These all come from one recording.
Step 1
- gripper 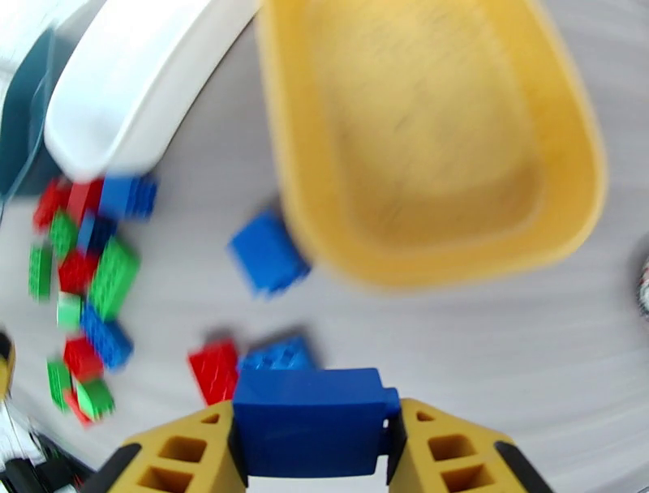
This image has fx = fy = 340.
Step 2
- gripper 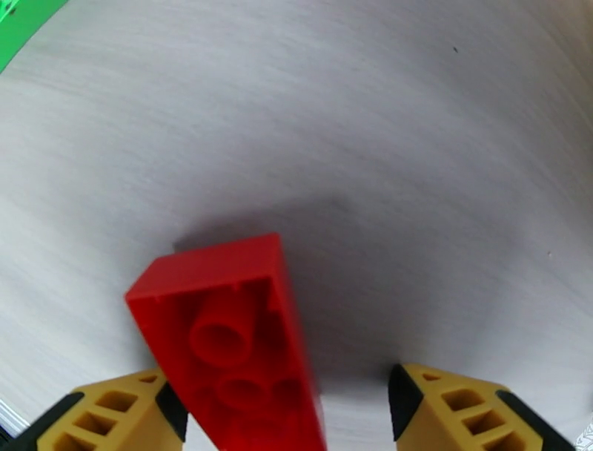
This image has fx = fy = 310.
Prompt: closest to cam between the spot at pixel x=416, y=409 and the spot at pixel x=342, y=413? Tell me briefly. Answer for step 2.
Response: The spot at pixel x=416, y=409, it seems.

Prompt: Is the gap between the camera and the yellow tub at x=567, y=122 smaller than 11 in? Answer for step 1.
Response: yes

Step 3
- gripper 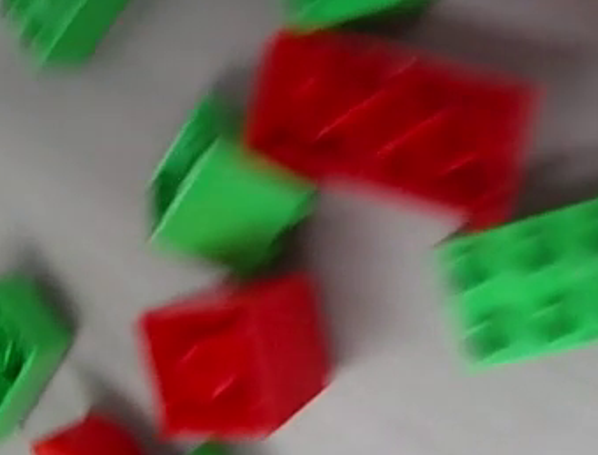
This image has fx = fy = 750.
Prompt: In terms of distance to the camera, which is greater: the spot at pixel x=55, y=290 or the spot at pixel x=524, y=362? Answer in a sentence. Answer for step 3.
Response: My answer is the spot at pixel x=55, y=290.

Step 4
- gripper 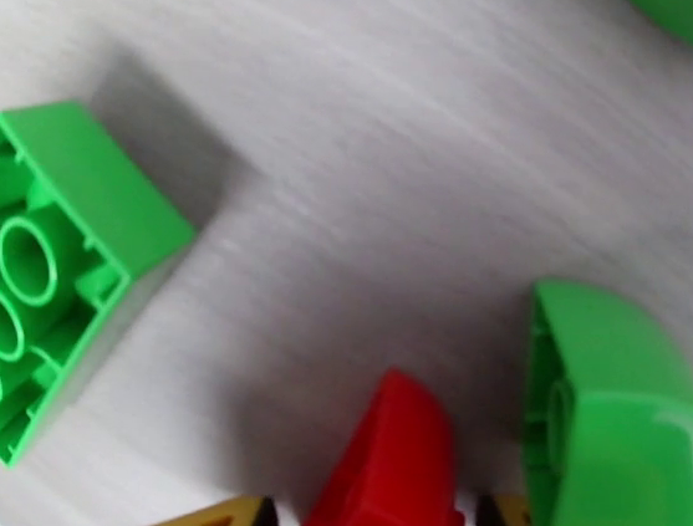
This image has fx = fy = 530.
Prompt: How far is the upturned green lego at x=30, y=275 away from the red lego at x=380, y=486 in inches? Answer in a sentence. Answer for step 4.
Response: The distance is about 2.3 in.

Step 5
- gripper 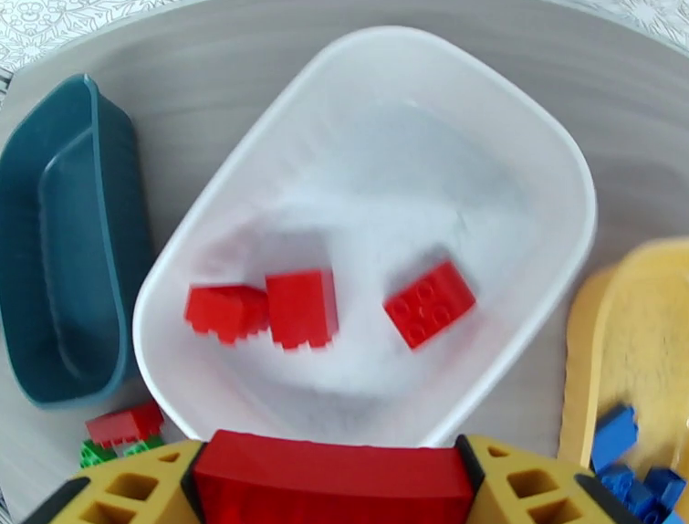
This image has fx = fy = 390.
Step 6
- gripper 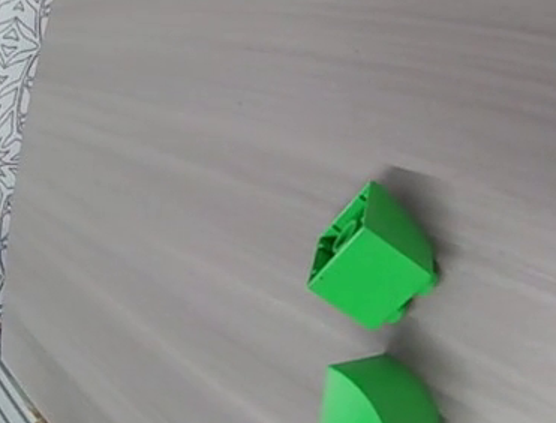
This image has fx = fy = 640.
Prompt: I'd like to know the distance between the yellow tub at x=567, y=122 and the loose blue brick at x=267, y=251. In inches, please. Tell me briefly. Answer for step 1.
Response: Around 7.5 in, point to point.

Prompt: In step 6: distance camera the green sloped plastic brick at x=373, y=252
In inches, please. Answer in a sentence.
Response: The camera is 7.7 in from the green sloped plastic brick at x=373, y=252.

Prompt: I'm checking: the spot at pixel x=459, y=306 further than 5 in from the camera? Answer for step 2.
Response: no

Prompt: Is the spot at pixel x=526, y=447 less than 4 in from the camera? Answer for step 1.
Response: no

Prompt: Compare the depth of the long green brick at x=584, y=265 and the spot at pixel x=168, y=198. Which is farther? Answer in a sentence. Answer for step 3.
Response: The spot at pixel x=168, y=198 sits farther back.

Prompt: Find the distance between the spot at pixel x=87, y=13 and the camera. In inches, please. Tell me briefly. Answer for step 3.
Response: About 8.2 in from the camera.

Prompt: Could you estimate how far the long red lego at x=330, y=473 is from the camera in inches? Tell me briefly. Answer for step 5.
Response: 2.8 in.

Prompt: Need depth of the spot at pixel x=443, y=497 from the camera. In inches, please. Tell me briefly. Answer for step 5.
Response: 2.5 in from the camera.

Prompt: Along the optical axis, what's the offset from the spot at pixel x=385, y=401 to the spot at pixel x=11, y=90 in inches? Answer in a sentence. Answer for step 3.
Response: Depth difference is 1.8 in.

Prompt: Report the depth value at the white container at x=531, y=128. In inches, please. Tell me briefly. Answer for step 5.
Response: Roughly 6.5 in.

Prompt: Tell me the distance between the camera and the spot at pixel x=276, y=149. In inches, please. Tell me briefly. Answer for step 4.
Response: Somewhere near 2.9 in.

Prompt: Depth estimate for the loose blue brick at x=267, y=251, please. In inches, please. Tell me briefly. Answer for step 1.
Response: 7.7 in, roughly.

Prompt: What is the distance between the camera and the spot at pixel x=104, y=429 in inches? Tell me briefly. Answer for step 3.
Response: 9.3 in.

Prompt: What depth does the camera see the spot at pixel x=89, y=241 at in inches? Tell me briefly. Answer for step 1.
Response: About 9.6 in.

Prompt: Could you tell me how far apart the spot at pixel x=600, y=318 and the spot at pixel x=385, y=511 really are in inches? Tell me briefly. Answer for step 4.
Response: Best guess: 1.4 in.

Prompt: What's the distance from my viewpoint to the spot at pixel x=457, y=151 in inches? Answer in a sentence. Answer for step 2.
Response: It's roughly 2.5 in from the lens.

